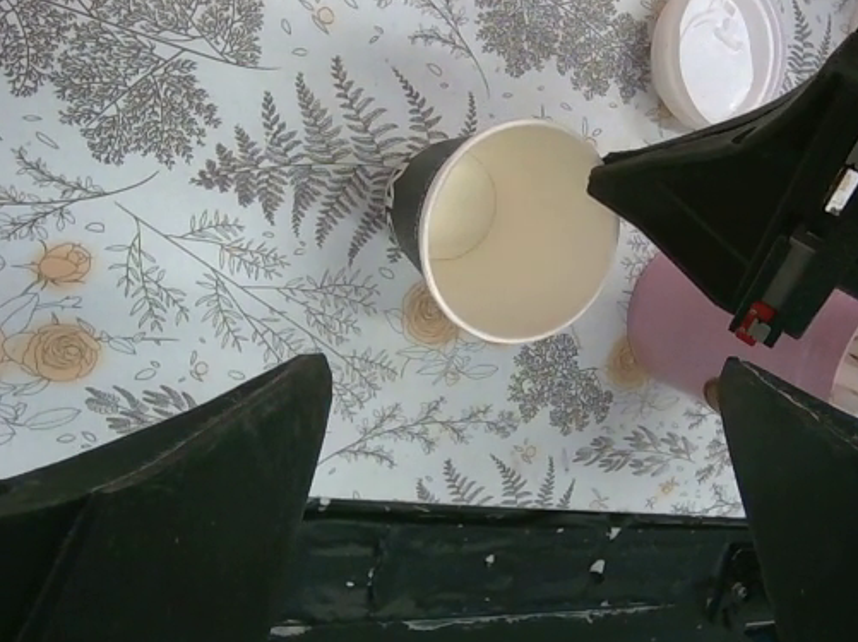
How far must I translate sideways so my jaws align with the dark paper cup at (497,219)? Roughly 16 mm left for the dark paper cup at (497,219).
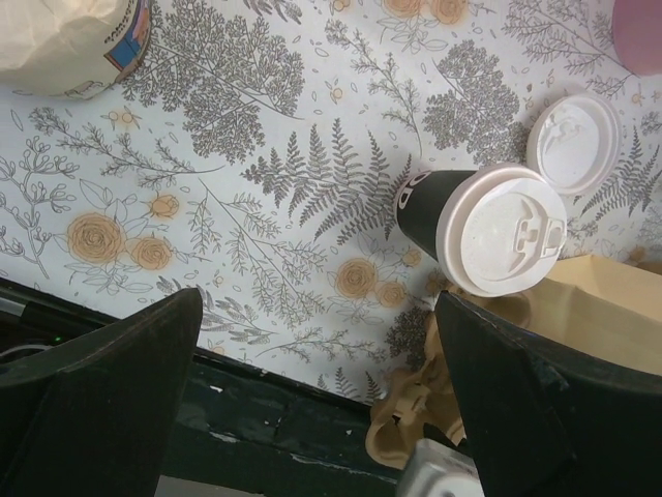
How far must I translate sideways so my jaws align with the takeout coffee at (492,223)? Roughly 108 mm right for the takeout coffee at (492,223).
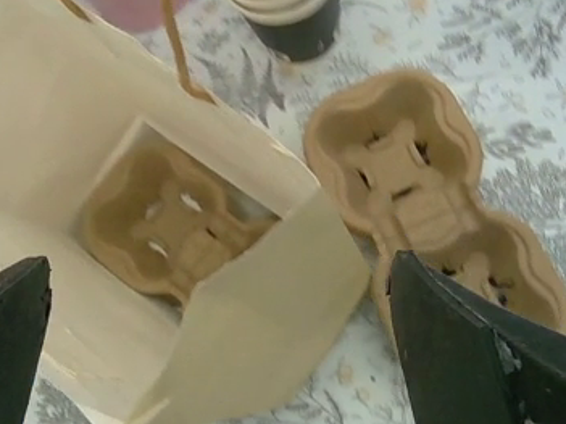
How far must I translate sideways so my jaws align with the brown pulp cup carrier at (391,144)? Roughly 121 mm right for the brown pulp cup carrier at (391,144).
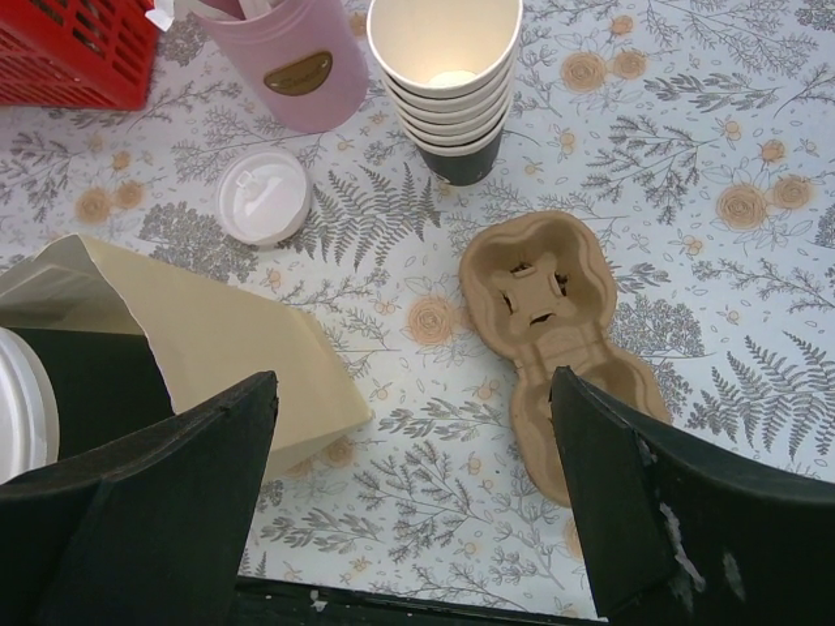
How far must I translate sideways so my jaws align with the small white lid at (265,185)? Roughly 143 mm left for the small white lid at (265,185).
